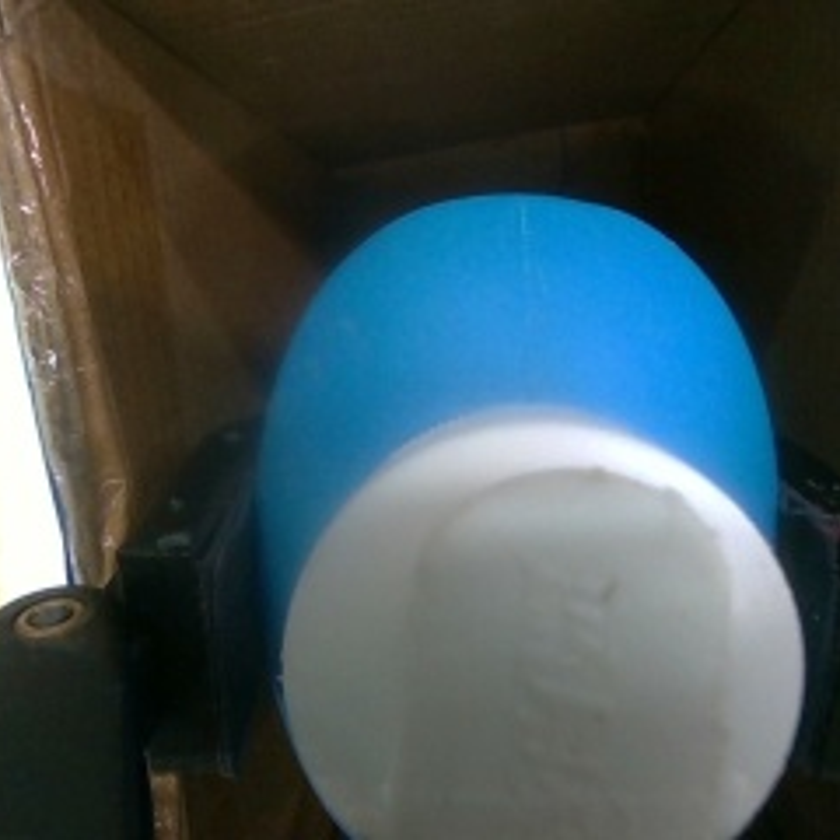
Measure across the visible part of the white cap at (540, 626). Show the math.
Actual span ~ 3.9 cm
Opposite edges: (288, 626), (796, 626)
Span in the image = 796 - 288 = 508 px
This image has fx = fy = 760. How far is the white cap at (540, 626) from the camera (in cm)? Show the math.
Distance = focal length * actual span / span in the image = 760 * 3.9 / 508 = 5.8 cm
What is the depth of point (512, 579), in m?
0.057
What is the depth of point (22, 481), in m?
0.275
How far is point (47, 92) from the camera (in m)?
0.078
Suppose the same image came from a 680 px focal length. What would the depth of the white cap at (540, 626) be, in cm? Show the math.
Distance = focal length * actual span / span in the image = 680 * 3.9 / 508 = 5.2 cm
